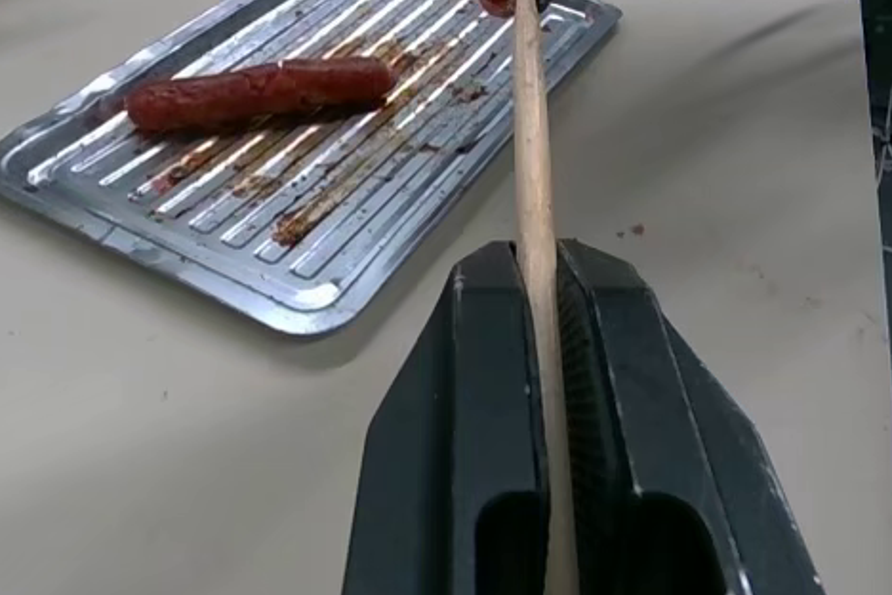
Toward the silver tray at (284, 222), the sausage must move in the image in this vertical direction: down.
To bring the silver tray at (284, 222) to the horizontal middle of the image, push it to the right.
